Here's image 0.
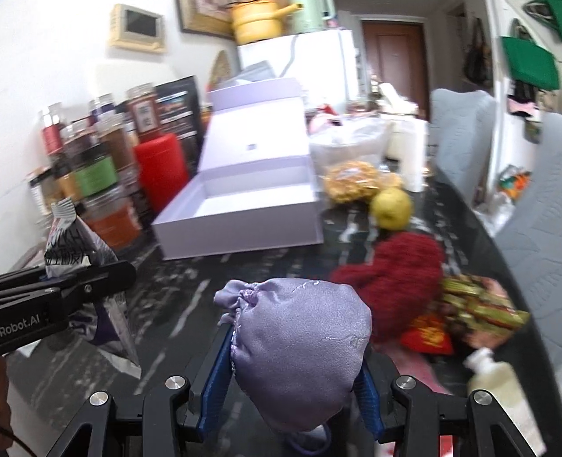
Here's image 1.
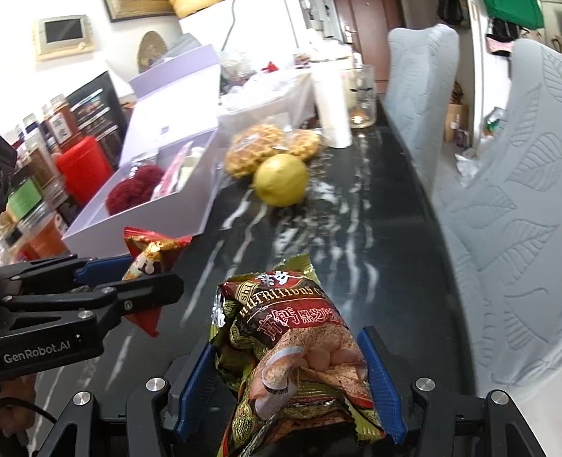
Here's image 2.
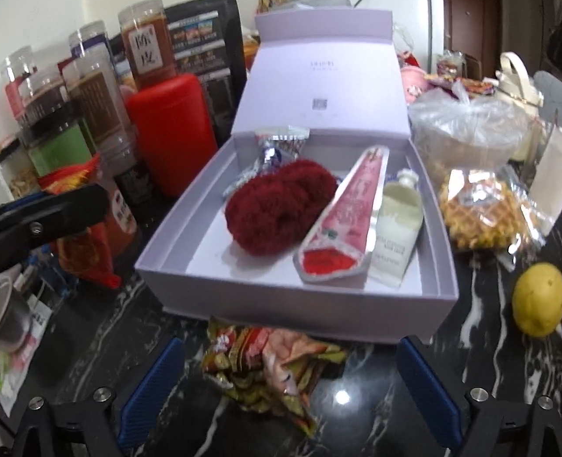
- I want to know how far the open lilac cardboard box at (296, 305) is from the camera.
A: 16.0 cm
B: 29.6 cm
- A: 16.0 cm
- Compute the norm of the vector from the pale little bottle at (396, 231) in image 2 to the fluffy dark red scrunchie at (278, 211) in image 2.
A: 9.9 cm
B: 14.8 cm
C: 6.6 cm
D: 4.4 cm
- A: 9.9 cm
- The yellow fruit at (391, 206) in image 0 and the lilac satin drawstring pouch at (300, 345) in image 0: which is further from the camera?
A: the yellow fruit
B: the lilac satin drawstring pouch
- A: the yellow fruit
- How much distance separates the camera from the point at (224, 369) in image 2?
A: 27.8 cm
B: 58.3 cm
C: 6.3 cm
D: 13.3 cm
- D: 13.3 cm
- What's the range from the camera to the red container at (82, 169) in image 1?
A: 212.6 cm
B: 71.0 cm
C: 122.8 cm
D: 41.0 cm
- D: 41.0 cm
